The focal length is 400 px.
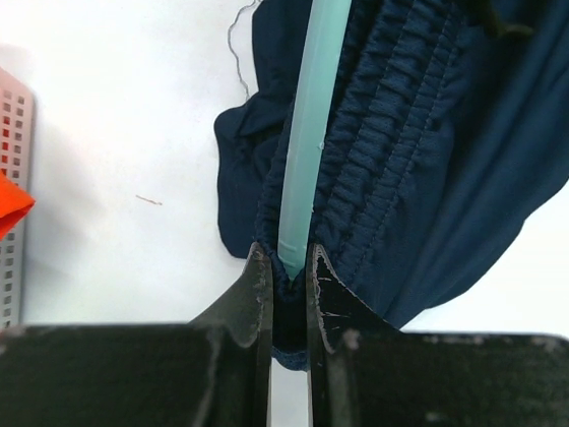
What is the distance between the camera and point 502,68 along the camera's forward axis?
215mm

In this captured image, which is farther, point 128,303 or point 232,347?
point 128,303

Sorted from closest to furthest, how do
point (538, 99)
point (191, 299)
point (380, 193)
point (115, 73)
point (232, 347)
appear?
point (232, 347) < point (380, 193) < point (538, 99) < point (191, 299) < point (115, 73)

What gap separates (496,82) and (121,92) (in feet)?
0.914

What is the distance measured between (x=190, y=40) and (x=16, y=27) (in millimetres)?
184

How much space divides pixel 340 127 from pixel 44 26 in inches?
12.99

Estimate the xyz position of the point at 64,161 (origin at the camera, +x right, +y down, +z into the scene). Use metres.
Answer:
(-0.189, -0.045, 0.346)

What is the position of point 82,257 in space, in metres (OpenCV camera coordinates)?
(-0.169, 0.037, 0.337)

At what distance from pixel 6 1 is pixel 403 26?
38.4 cm

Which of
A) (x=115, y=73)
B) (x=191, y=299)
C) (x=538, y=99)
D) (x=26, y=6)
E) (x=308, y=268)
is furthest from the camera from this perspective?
(x=26, y=6)

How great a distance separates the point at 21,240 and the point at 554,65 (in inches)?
16.32

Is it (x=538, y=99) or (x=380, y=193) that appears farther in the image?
(x=538, y=99)

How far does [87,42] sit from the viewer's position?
0.342 m

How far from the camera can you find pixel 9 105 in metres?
0.325

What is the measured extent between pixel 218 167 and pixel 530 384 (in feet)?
0.896

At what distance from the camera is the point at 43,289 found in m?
0.349

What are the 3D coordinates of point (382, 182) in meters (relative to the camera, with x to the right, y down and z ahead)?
(0.043, -0.014, 0.173)

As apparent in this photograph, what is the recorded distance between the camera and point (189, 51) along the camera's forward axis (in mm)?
310

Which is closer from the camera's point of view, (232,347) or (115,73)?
(232,347)

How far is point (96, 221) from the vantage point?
334 mm

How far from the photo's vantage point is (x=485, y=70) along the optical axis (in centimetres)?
21.4

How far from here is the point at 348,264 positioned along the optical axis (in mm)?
166

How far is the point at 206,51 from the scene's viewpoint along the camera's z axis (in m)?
0.305
